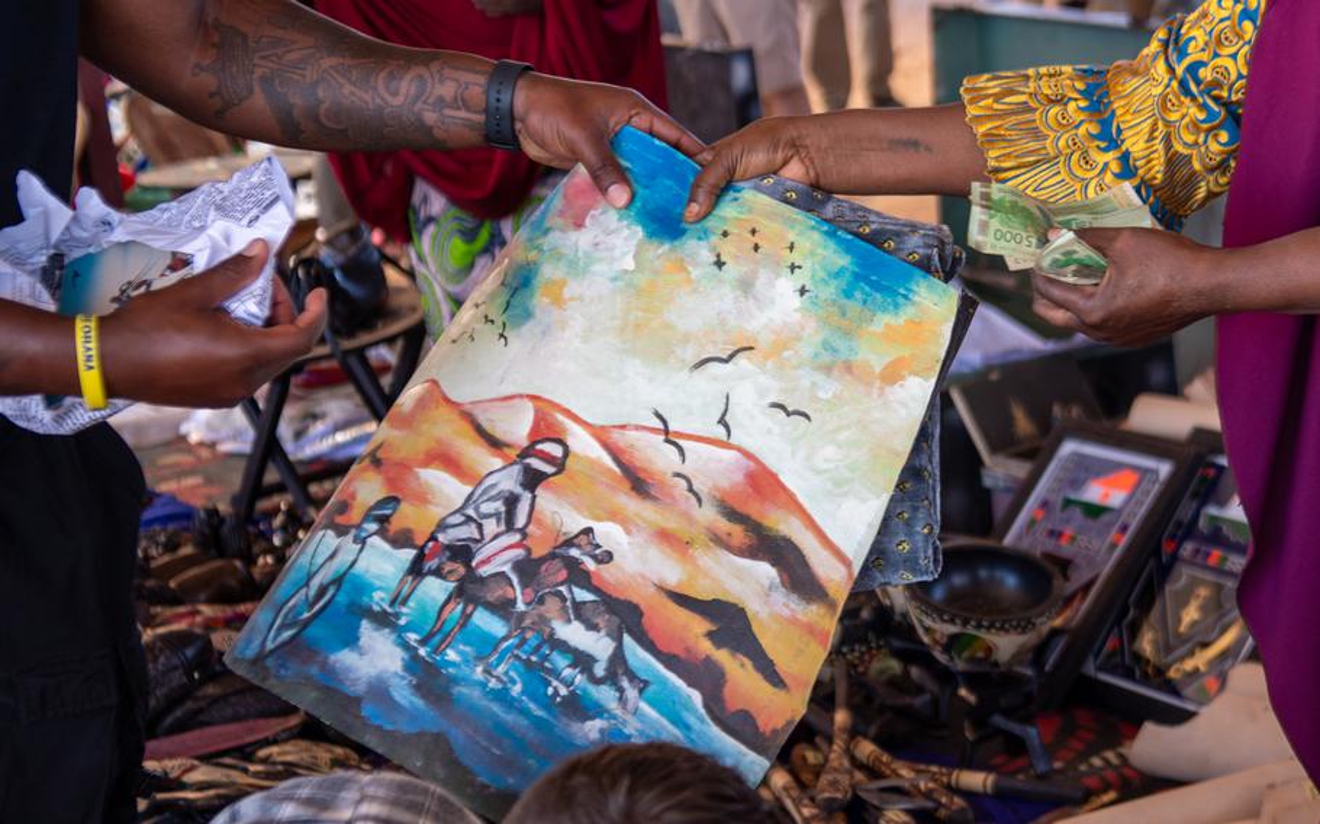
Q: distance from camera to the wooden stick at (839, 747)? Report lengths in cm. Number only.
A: 206
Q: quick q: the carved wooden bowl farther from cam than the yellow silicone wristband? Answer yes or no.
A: yes
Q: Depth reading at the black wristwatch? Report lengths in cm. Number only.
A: 156
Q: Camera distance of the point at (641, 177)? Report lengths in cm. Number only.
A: 152
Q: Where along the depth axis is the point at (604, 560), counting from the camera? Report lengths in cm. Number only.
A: 142
